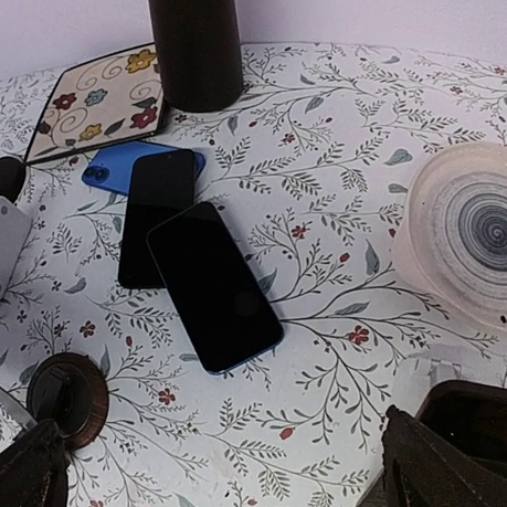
- quick check: the black phone at <162, 188> left or right of the tool tip
- left
- how should the end effector move to reach the black cylinder at <193, 19>, relative to itself
Roughly is fine.
- left by 1 inch, up by 6 inches, forward by 12 inches
- How far to go forward till I'm level with the black phone at <162, 188>? Roughly is fine.
- 12 inches
- left or right of the jaws: the blue phone at <108, 173>
- left
- Along the tool's pointing axis, how far past the tip is the blue phone at <108, 173>? Roughly is fine.
- 14 inches
